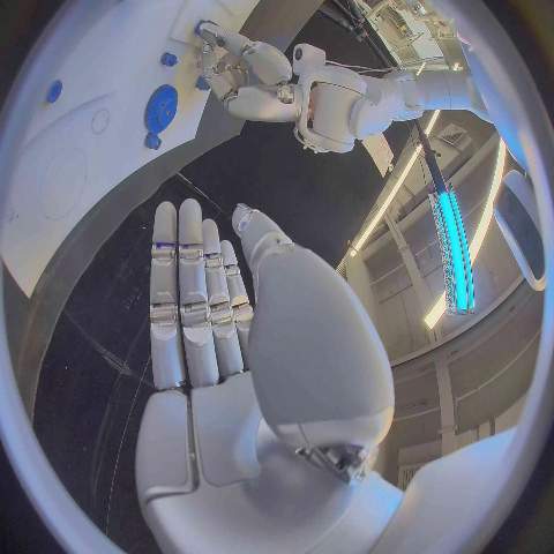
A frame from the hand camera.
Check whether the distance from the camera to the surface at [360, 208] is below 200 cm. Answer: yes
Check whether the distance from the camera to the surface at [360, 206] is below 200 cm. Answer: yes
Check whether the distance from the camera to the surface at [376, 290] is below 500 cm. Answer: yes
